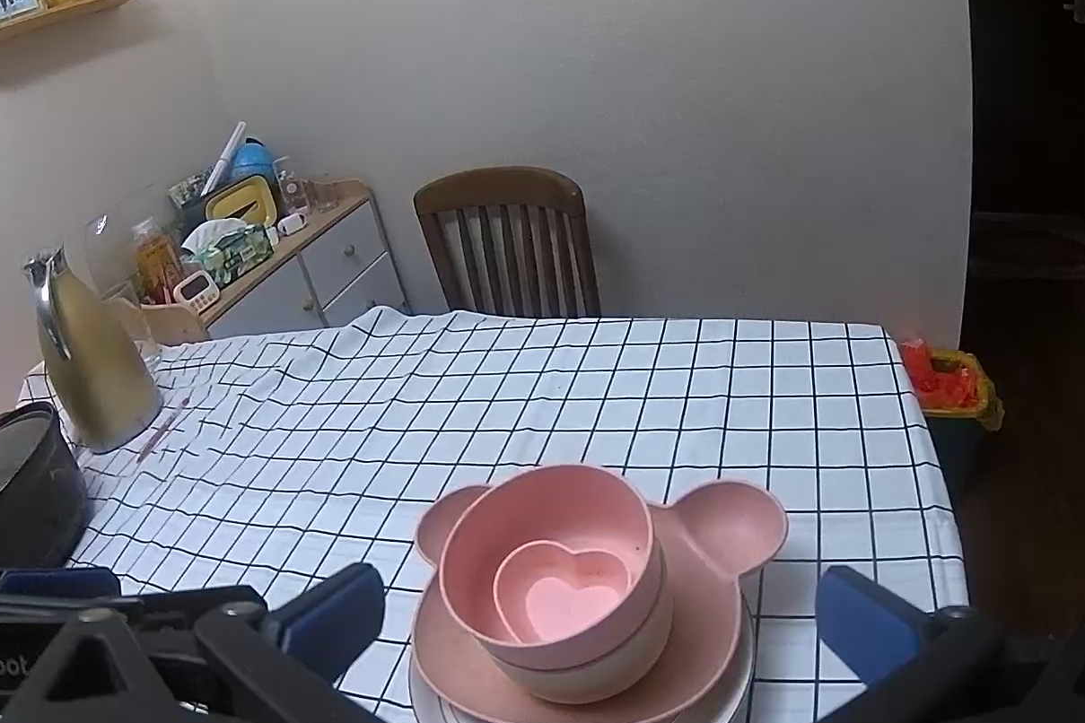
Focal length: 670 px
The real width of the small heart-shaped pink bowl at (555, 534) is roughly 4.5 inches.
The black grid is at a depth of 25.0 inches.
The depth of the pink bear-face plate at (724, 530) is 16.0 inches.
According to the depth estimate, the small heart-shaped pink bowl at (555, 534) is 14.8 inches from the camera.
